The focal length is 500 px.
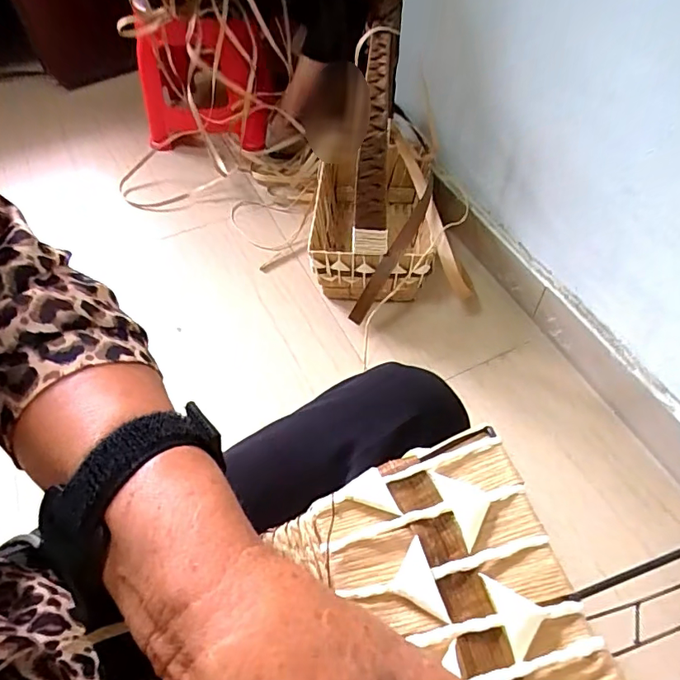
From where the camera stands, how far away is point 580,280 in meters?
0.86

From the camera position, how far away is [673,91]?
586 mm

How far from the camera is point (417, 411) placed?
1.260ft

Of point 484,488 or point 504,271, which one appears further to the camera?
point 504,271

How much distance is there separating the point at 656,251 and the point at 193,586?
0.79 metres

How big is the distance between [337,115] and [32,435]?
1050mm

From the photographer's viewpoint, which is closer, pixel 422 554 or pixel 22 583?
pixel 422 554

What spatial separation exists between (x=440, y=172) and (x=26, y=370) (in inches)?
39.28

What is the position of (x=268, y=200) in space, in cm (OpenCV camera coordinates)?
(-17.2, -33.8, 121.4)

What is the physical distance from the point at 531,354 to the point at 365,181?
0.46 meters

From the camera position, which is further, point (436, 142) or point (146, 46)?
point (146, 46)

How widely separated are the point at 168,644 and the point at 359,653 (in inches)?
2.29

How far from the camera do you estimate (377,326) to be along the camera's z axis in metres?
0.99

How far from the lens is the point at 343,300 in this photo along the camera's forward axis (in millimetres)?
1032

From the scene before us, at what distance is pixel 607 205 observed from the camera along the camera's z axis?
767 millimetres

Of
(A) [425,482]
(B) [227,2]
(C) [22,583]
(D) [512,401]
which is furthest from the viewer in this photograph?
(B) [227,2]

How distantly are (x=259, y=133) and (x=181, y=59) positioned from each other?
0.733 feet

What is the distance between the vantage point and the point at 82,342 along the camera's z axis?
22.0 cm

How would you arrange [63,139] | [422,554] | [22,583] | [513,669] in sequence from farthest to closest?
[63,139] > [22,583] > [422,554] > [513,669]

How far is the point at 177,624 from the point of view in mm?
146

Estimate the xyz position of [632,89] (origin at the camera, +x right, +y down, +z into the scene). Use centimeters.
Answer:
(37.4, -32.0, 64.3)

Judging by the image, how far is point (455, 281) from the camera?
0.95m

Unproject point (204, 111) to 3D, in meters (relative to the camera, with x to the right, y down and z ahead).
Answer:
(-0.335, -0.563, 1.241)
